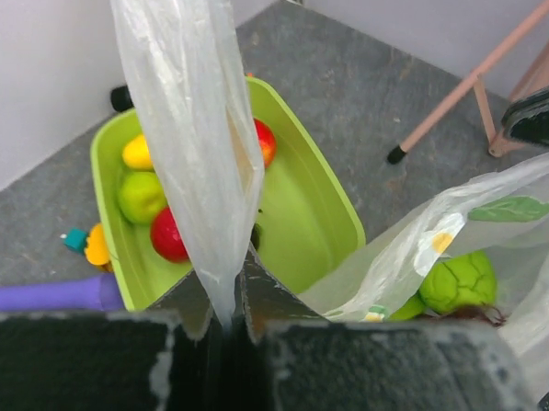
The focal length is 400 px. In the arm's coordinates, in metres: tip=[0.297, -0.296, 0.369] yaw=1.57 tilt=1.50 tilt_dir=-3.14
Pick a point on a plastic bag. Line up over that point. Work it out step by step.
Plastic bag: at (534, 212)
Going straight down, the gripper lands at: (230, 241)
Offset right in the image ~ 0.153 m
Offset up in the image ~ 0.038 m
Image right, in the arm's axes = (cos(yaw), sin(yaw)) = (cos(1.57), sin(1.57)) = (0.001, 1.000)
Image up, in the arm's axes = (-sin(yaw), cos(yaw)) = (-1.000, 0.001)
Move = offset right * image right + offset up * image up = 0.153 * (0.001, 1.000) + 0.038 * (-1.000, 0.001) = (-0.038, 0.153) m
Target = tip + move = (0.297, -0.296) + (-0.038, 0.153) = (0.259, -0.143) m
Distance to move = sqrt((-0.038)**2 + 0.153**2) = 0.158 m
Lined up before moving (within 0.02 m)? 0.158 >= 0.02, so no
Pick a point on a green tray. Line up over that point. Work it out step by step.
Green tray: at (312, 235)
Going straight down, the gripper lands at: (230, 241)
Offset right in the image ~ 0.065 m
Offset up in the image ~ 0.188 m
Image right, in the arm's axes = (cos(yaw), sin(yaw)) = (cos(1.57), sin(1.57)) = (0.001, 1.000)
Image up, in the arm's axes = (-sin(yaw), cos(yaw)) = (-1.000, 0.001)
Move = offset right * image right + offset up * image up = 0.065 * (0.001, 1.000) + 0.188 * (-1.000, 0.001) = (-0.188, 0.065) m
Target = tip + move = (0.297, -0.296) + (-0.188, 0.065) = (0.109, -0.231) m
Distance to move = sqrt((-0.188)**2 + 0.065**2) = 0.199 m
Lined up before moving (within 0.02 m)? 0.199 >= 0.02, so no
